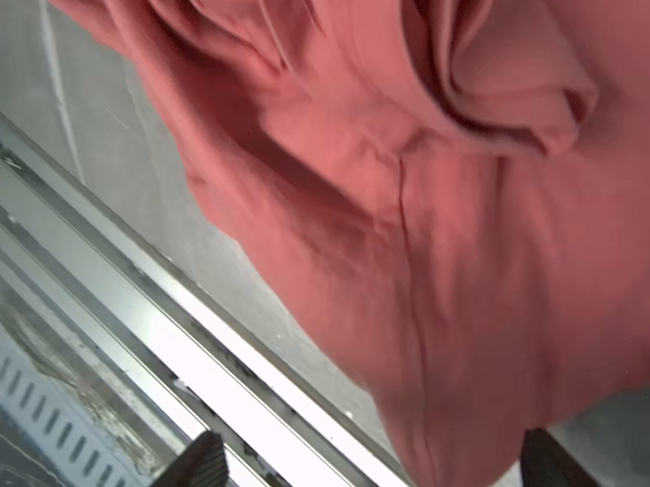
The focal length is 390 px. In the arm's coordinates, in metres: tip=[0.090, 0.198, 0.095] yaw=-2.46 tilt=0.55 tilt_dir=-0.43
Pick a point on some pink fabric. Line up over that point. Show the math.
Pink fabric: at (389, 174)
Where the gripper would land: (381, 410)
Gap right in the image ≈ -0.001 m
Gap up in the image ≈ 0.067 m
Image right, in the arm's axes = (cos(yaw), sin(yaw)) = (cos(-2.46), sin(-2.46)) = (-0.777, -0.630)
Image up, in the arm's axes = (-sin(yaw), cos(yaw)) = (0.630, -0.777)
Move = gap right × image right + gap up × image up = -0.001 × (-0.777, -0.630) + 0.067 × (0.630, -0.777) = (0.043, -0.051) m
Goal = tip + move = (0.090, 0.198) + (0.043, -0.051) = (0.133, 0.147) m
Length of the move = √(0.043² + (-0.051)²) = 0.067 m
Lined up before the move (within 0.02 m)? 0.067 ≥ 0.02, so no
